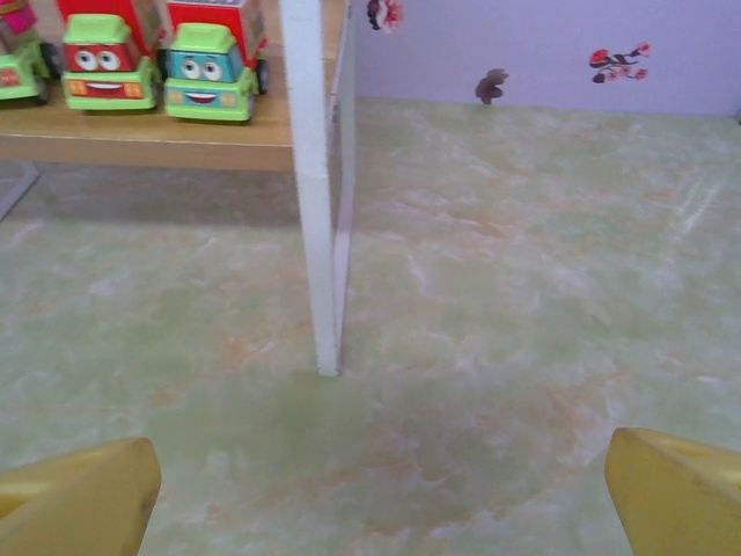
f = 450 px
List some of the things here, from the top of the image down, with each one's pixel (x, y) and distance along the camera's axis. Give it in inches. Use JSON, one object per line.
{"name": "green red toy truck", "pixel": [115, 56], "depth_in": 6.2}
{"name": "green red toy truck", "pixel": [218, 66], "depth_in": 6.1}

